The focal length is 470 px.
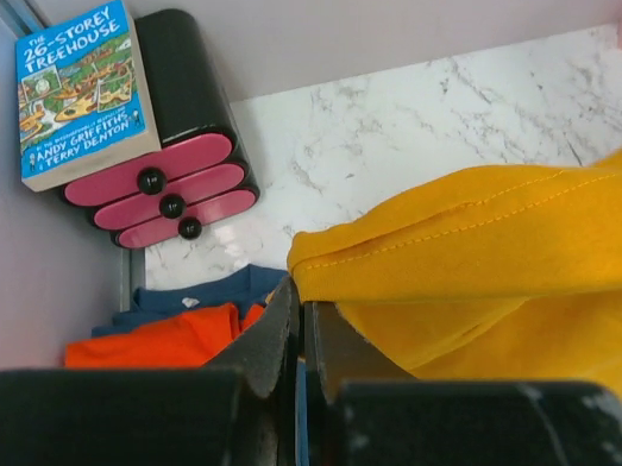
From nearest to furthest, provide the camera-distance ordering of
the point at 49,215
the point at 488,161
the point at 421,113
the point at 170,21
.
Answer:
the point at 49,215 < the point at 170,21 < the point at 488,161 < the point at 421,113

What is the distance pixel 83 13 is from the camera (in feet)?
1.682

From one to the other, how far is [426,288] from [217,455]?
10.0 cm

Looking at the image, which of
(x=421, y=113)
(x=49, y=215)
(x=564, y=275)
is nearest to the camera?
(x=564, y=275)

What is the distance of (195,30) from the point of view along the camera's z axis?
0.548 metres

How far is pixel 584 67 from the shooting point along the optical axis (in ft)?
2.184

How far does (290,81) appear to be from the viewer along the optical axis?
69.2 centimetres

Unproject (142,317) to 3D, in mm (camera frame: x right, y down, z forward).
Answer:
(-207, 104, 571)

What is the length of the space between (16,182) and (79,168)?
0.075m

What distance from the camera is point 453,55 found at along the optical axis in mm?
697

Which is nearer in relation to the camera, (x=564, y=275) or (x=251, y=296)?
(x=564, y=275)

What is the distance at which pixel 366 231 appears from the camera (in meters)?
0.133

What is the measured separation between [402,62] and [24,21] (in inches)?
19.47

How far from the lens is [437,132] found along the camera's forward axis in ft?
2.124

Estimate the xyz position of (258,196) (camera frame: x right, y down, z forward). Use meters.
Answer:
(-0.068, -0.047, 0.609)

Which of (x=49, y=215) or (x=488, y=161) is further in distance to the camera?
(x=488, y=161)

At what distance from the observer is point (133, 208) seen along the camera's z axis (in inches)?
20.83

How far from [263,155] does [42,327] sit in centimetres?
35.2

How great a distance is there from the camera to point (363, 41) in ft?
2.119

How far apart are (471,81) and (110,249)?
56.2 centimetres

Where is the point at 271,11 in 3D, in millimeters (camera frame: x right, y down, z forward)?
(-49, -279, 580)

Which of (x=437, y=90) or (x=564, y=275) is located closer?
(x=564, y=275)

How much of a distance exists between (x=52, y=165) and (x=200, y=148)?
0.139 m
